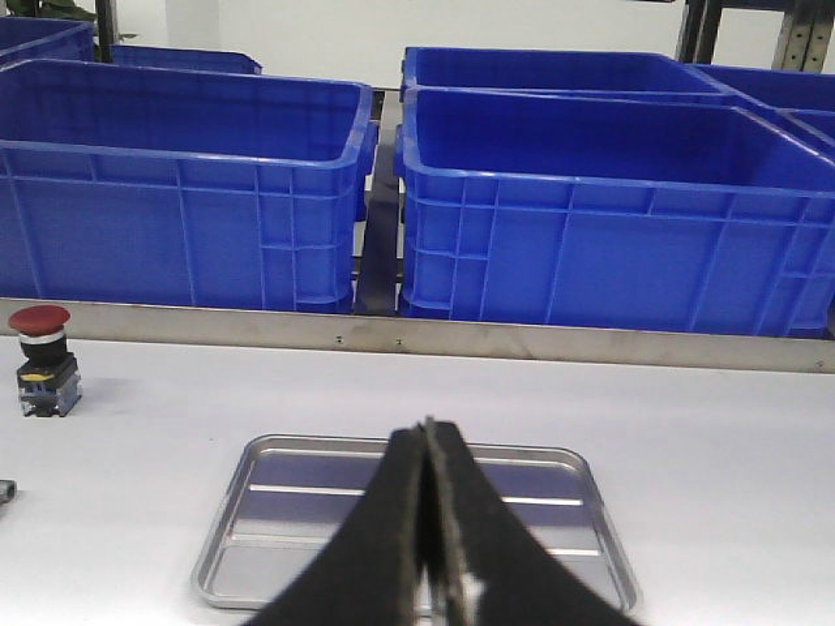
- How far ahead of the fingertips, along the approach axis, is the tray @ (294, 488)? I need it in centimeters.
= 24.1
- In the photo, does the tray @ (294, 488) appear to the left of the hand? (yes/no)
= yes
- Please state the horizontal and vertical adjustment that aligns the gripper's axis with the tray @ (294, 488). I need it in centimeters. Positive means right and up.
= -7.9, -18.4
